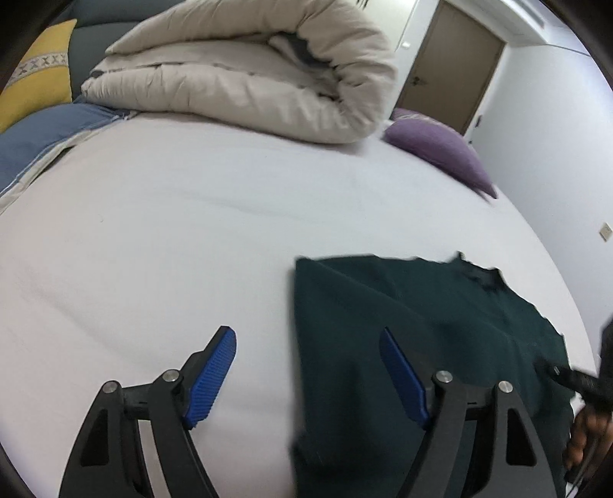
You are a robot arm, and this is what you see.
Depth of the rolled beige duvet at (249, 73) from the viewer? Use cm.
34.8 cm.
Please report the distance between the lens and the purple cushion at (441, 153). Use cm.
54.9 cm.
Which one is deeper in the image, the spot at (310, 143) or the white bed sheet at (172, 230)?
The spot at (310, 143).
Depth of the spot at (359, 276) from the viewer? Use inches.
7.9 in.
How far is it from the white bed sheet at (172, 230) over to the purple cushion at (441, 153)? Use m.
0.695 m.
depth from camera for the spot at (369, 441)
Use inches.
4.2 in.
